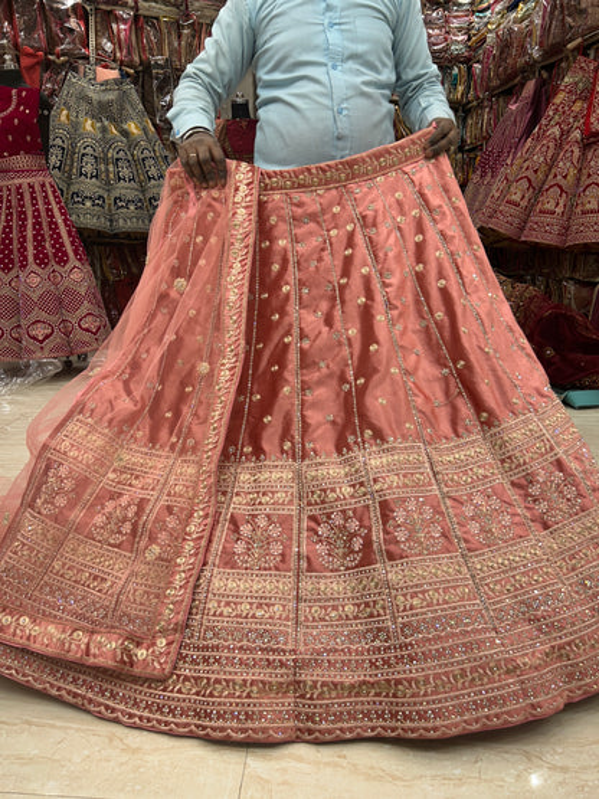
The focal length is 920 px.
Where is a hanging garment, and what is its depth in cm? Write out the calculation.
Location: (105, 156)
Edges: (85, 77), (125, 232)
Size in the image = √((125 − 85)² + (232 − 77)²) = 160 px
Real size ≈ 84.9 cm
Distance = focal length × real size ÷ size in the image = 920 × 84.9 ÷ 160 = 488.2 cm
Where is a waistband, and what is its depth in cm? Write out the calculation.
Location: (346, 167)
Edges: (259, 187), (424, 147)
Size in the image = √((424 − 259)² + (187 − 147)²) = 170 px
Real size ≈ 41.5 cm
Distance = focal length × real size ÷ size in the image = 920 × 41.5 ÷ 170 = 224.6 cm
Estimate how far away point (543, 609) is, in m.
1.887
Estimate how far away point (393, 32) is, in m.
2.452
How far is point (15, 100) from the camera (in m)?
4.342
